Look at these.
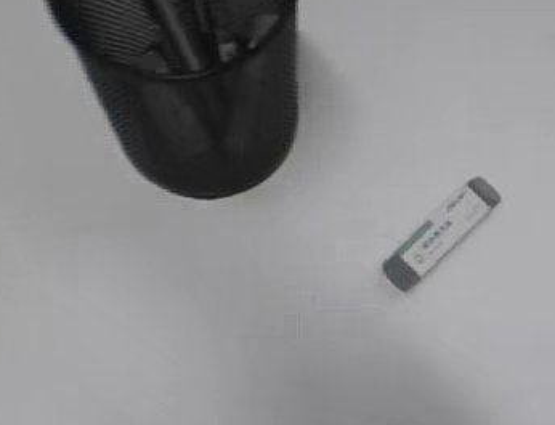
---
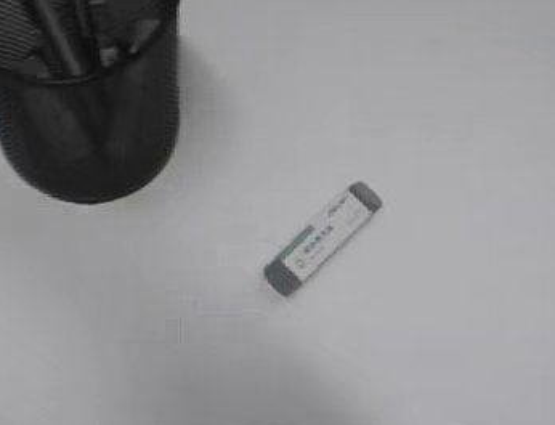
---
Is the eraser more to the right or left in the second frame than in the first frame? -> Left
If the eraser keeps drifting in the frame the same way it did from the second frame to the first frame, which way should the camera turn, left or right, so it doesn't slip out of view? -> Right
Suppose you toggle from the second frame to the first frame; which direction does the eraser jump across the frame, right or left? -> Right
